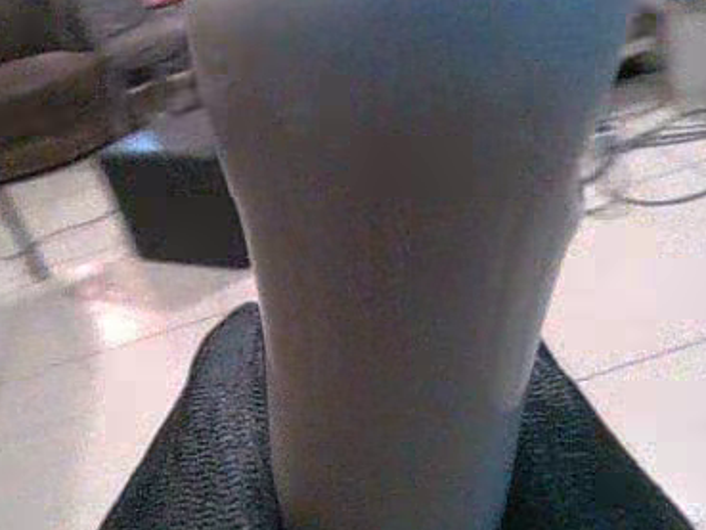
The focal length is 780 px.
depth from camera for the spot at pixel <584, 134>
Looking through the camera, the spot at pixel <584, 134> is about 6.6 cm away.

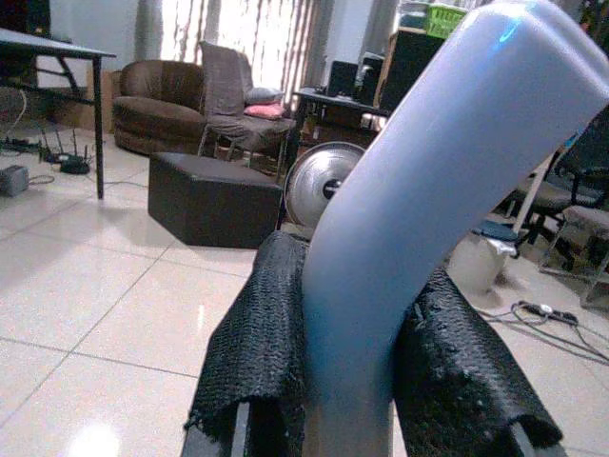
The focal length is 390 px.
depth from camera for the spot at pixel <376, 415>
Looking through the camera, the spot at pixel <376, 415> is about 7.6 cm away.

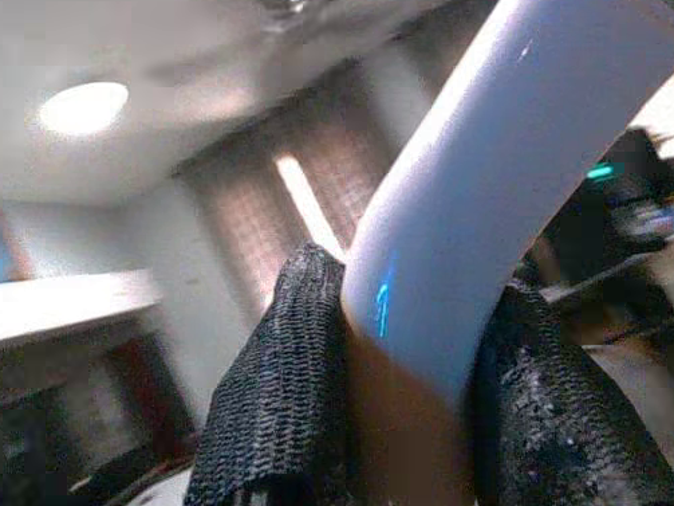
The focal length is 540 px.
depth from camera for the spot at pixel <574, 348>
Looking through the camera, the spot at pixel <574, 348> is about 6.5 cm away.

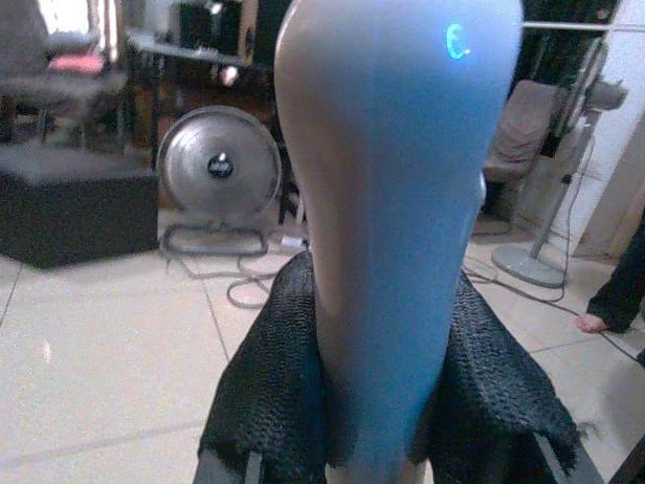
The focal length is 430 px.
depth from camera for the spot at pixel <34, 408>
Looking through the camera, the spot at pixel <34, 408> is about 83.7 cm away.

